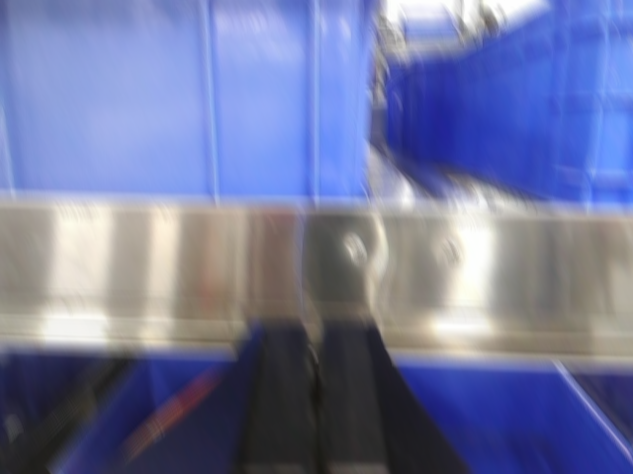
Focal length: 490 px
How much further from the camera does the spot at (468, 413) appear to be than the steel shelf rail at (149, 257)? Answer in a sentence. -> Compared with the steel shelf rail at (149, 257), the spot at (468, 413) is farther from the lens by 61.6 cm.
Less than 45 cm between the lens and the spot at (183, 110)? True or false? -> true
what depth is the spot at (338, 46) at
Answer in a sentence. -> The z-distance from the camera to the spot at (338, 46) is 28.9 cm.
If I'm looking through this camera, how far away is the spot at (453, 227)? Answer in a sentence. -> The distance between the lens and the spot at (453, 227) is 28.2 cm.
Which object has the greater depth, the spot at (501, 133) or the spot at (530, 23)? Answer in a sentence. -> Of the spot at (501, 133) and the spot at (530, 23), the more remote from the camera is the spot at (501, 133).
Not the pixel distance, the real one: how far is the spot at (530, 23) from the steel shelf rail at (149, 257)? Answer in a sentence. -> The straight-line distance between the spot at (530, 23) and the steel shelf rail at (149, 257) is 37.9 cm.
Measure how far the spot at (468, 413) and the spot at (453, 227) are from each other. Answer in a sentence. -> The straight-line distance between the spot at (468, 413) and the spot at (453, 227) is 76.3 cm.
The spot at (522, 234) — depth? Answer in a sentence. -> The spot at (522, 234) appears at a camera distance of 28.1 cm.
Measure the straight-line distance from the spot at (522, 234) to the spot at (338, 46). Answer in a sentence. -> The actual distance between the spot at (522, 234) and the spot at (338, 46) is close to 15.2 cm.
